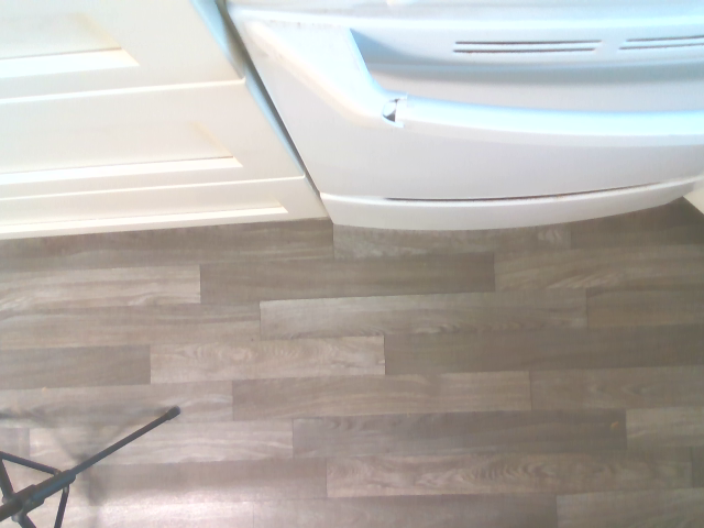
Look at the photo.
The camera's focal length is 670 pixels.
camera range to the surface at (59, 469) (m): 1.37
